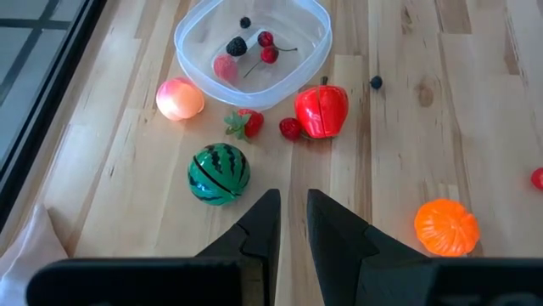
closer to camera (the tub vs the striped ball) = striped ball
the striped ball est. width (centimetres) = 5.9
